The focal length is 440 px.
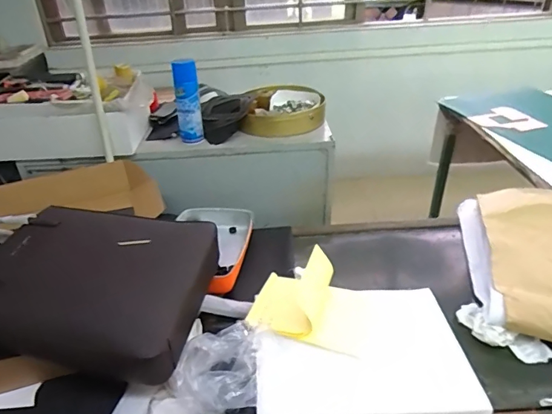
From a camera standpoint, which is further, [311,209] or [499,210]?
[311,209]

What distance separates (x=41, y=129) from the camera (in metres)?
1.093

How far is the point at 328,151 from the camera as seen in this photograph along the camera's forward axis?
3.910 feet

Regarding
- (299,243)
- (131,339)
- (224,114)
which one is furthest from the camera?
(224,114)

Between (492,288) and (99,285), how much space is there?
71.9 centimetres

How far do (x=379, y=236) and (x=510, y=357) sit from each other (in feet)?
1.236

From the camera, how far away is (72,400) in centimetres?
70.2

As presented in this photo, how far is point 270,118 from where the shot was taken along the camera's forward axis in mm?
1202

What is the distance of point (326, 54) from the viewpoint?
2.408 m

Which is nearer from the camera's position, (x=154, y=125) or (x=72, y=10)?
(x=154, y=125)

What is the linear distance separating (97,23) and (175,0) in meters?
0.470

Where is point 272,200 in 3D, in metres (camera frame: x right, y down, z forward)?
(-0.011, -0.018, 1.273)

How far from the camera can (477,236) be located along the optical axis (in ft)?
3.434

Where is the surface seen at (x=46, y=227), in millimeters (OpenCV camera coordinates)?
(-432, 39, 806)

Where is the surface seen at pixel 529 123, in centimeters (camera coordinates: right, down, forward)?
(84.7, -27.9, 152.8)

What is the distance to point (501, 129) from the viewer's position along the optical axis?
1489 mm

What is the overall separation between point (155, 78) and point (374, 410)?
197.9 cm

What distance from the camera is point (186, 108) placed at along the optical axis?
114.8 cm

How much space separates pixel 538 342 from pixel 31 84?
1.342 m

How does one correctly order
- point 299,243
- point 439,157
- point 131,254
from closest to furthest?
point 131,254 < point 299,243 < point 439,157

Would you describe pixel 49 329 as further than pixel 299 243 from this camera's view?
No

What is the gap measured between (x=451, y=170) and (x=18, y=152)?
1.585 m

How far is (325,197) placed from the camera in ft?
4.169
